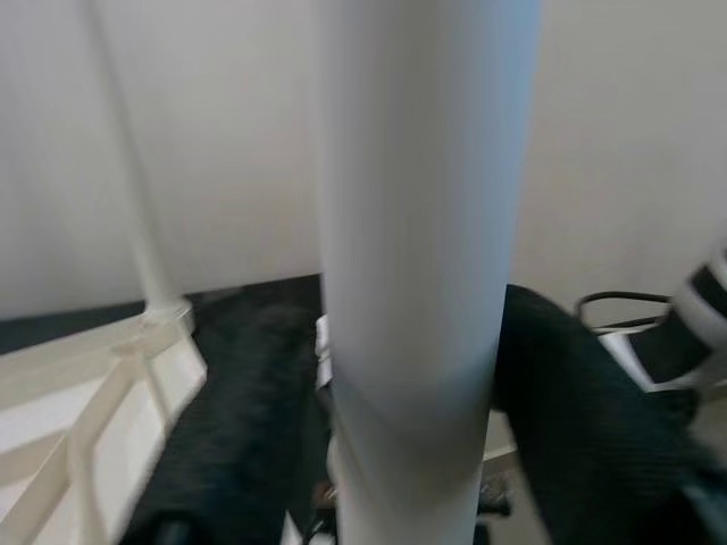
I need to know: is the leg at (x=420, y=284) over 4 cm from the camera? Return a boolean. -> True
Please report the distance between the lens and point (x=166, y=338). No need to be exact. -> Roughly 58 cm
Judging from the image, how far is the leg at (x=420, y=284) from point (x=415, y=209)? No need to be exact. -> Roughly 1 cm
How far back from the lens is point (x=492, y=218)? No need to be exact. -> Roughly 6 cm
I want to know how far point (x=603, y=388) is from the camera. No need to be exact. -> Roughly 6 cm
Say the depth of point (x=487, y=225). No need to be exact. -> Roughly 6 cm
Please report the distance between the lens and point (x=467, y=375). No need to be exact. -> Roughly 7 cm
